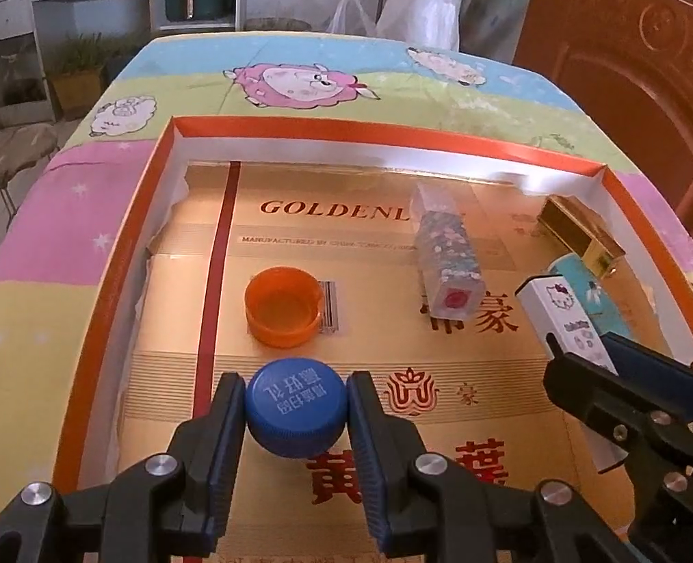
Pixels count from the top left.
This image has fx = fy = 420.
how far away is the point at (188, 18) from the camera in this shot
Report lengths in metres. 1.287 m
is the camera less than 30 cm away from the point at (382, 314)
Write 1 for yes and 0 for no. 1
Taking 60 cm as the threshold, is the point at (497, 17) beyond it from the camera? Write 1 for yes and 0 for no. 1
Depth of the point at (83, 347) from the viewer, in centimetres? 11.4 cm
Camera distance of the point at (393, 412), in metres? 0.150 m
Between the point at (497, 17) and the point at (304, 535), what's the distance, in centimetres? 162.9 cm
